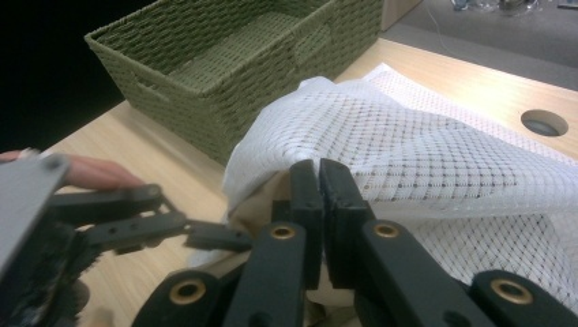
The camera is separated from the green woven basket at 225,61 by 527 millimeters.
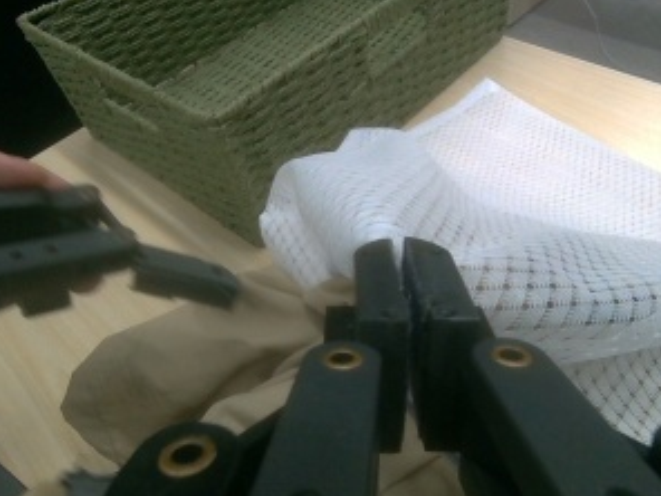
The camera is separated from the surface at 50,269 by 167 millimeters.
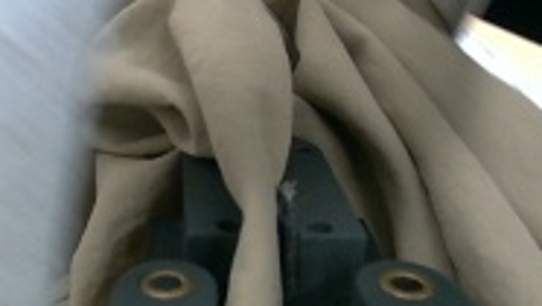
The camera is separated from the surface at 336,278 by 77 millimeters.
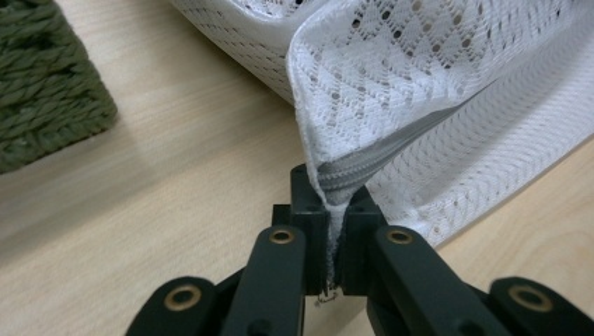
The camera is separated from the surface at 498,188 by 138 millimeters.
